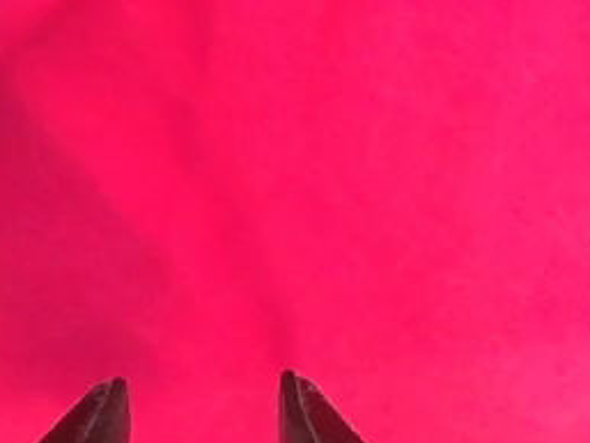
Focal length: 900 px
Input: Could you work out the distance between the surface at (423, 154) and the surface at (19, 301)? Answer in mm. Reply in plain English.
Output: Straight line: 81 millimetres.
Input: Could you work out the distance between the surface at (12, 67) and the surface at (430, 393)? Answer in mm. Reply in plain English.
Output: Straight line: 110 millimetres.
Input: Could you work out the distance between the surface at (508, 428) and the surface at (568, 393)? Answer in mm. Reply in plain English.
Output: Straight line: 15 millimetres.
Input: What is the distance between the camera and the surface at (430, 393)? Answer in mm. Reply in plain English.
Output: Roughly 197 millimetres from the viewpoint.
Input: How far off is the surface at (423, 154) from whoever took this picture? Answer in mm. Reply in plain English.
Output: It's 170 millimetres away.
